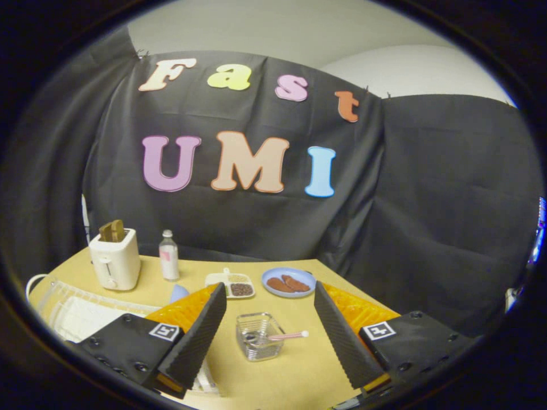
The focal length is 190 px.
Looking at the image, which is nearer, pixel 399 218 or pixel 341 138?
pixel 399 218

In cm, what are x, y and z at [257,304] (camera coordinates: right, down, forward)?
(-5.0, 35.0, 49.7)

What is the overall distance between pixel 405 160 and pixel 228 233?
116.1 cm

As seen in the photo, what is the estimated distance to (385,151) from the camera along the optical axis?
1.055m

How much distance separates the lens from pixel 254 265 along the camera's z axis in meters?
0.797

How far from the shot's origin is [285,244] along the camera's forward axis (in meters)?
1.009

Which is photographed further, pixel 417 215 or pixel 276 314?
pixel 417 215

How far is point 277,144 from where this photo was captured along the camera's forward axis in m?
0.946

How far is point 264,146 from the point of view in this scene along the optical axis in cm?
92.7

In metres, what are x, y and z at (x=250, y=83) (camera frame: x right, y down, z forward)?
(-0.133, -0.791, 0.836)

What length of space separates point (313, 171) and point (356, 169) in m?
0.286

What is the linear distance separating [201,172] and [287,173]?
44.6 centimetres

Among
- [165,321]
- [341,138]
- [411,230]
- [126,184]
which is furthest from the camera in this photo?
[341,138]

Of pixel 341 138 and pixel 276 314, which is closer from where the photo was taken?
pixel 276 314

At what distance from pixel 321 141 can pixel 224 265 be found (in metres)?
0.920

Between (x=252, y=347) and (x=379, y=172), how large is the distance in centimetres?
125.9

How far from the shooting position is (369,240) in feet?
3.526

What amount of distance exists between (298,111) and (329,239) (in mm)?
886

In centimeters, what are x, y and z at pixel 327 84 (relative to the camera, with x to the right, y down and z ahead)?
(36.0, -94.2, 96.4)

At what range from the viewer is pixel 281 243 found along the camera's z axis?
39.64 inches

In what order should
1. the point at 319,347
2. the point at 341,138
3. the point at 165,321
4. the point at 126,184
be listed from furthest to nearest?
the point at 341,138, the point at 126,184, the point at 319,347, the point at 165,321

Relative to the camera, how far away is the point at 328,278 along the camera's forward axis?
2.406ft

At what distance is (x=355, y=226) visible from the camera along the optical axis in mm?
1076
